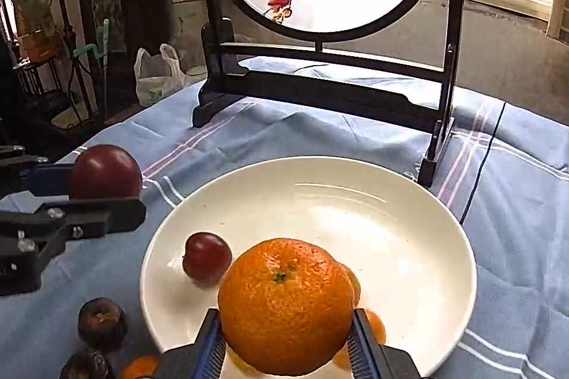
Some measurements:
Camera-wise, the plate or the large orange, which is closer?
the large orange
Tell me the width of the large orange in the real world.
1.7 inches
